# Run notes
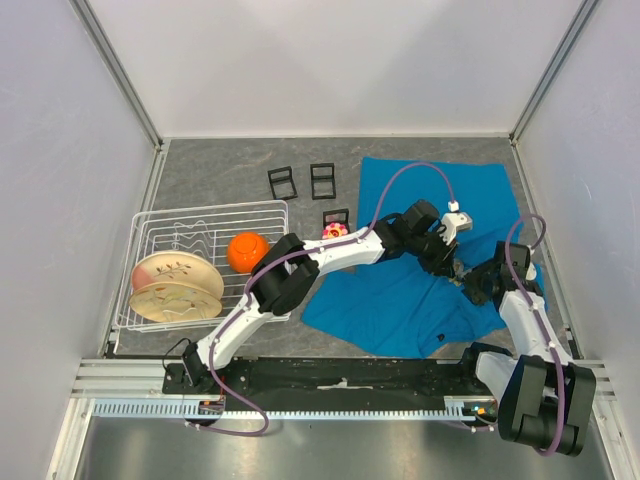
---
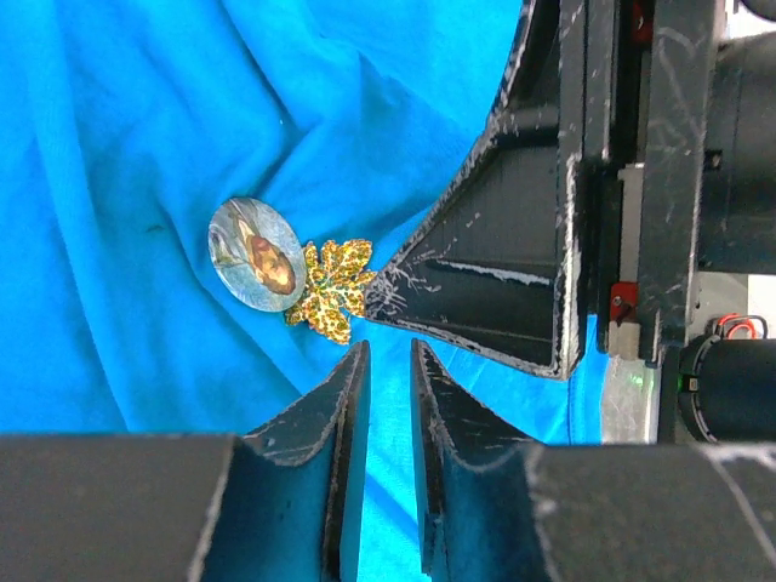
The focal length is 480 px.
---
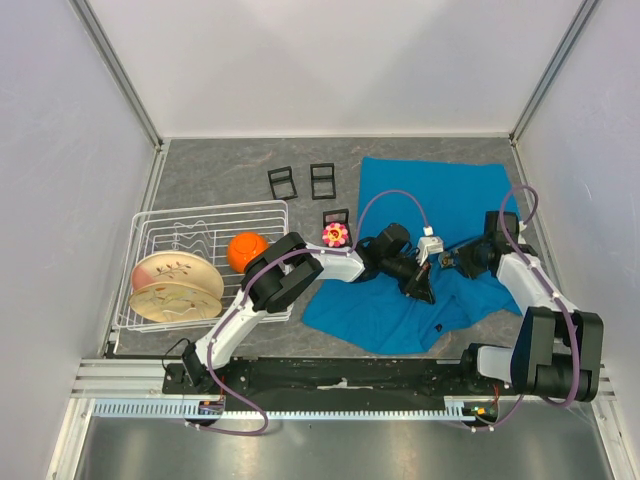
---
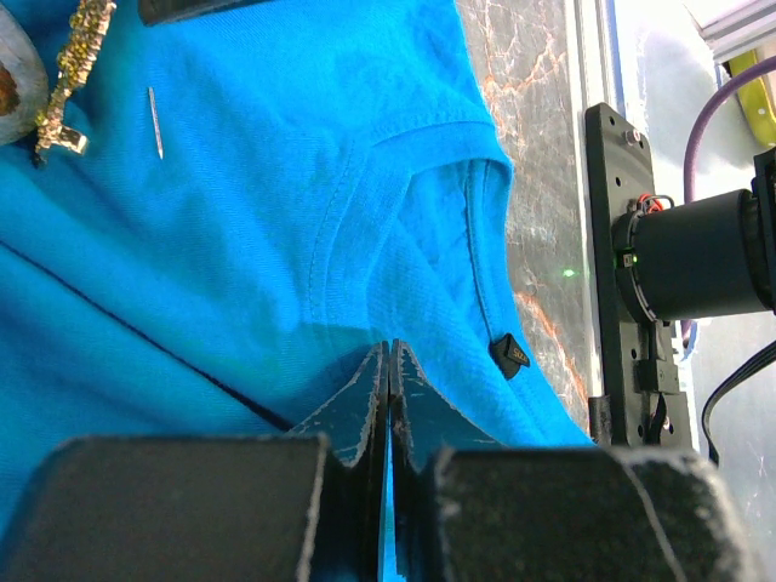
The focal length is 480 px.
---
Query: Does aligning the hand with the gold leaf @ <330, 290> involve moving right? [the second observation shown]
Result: Nope.
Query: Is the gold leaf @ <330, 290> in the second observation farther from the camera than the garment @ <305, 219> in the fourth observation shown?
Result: Yep.
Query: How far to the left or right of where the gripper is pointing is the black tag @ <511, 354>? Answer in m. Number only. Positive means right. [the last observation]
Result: 0.047
